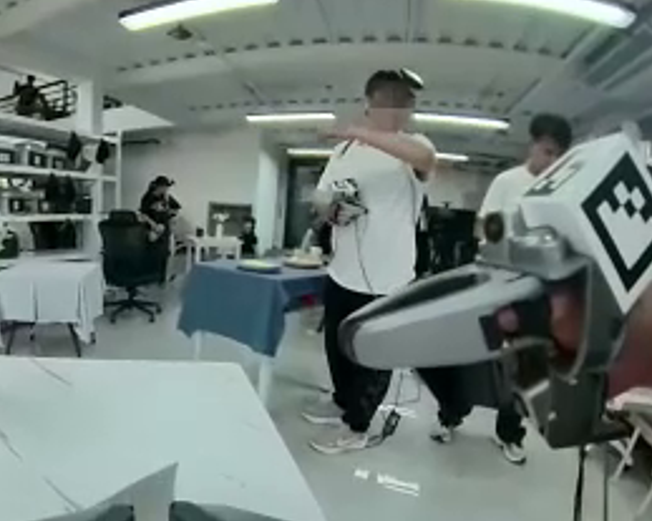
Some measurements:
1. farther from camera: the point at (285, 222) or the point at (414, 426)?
the point at (285, 222)
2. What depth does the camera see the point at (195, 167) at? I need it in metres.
approx. 5.16 meters
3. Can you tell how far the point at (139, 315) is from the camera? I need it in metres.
approx. 3.49 meters
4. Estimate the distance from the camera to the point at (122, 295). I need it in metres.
approx. 3.73 meters
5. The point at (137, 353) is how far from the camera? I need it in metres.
approx. 2.52 meters
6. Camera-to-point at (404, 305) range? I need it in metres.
approx. 0.24 meters
